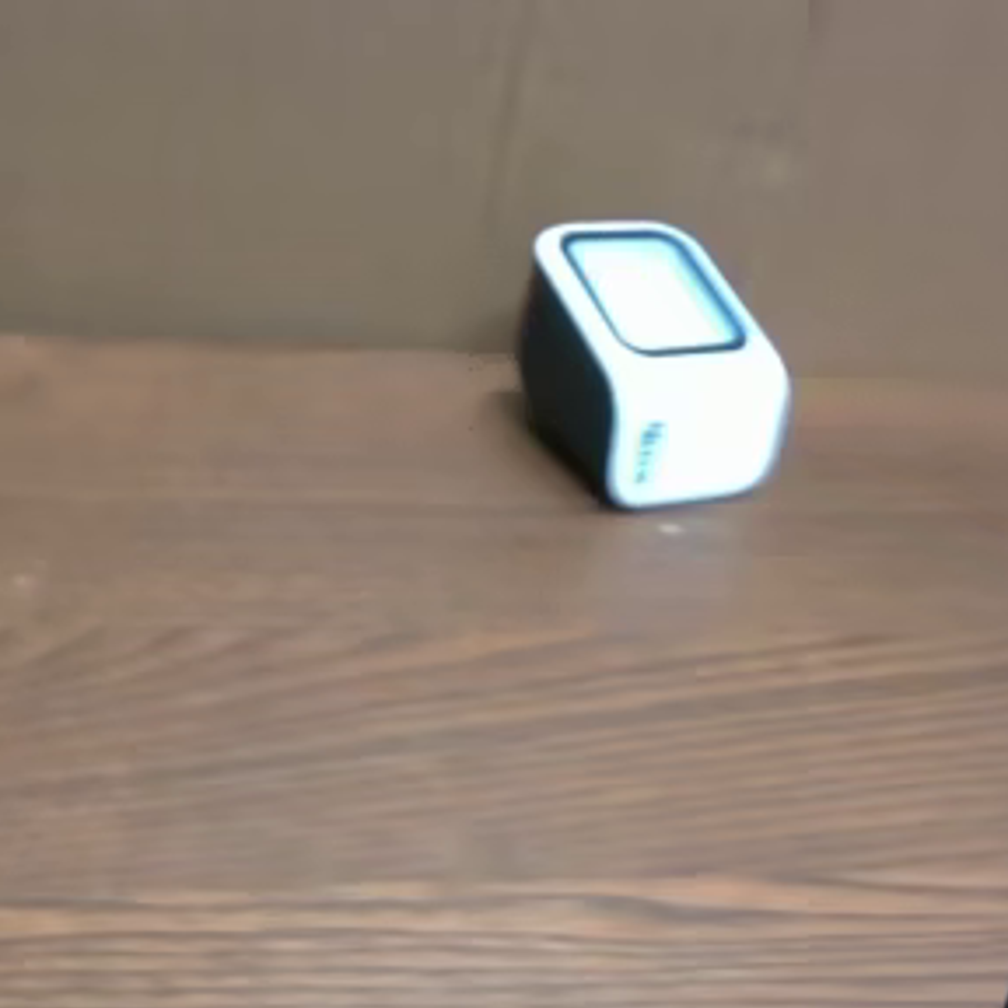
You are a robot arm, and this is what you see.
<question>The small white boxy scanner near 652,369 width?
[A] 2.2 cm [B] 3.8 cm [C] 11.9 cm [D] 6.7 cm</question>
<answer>[C] 11.9 cm</answer>
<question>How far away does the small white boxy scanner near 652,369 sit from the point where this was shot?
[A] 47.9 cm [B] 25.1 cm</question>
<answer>[A] 47.9 cm</answer>
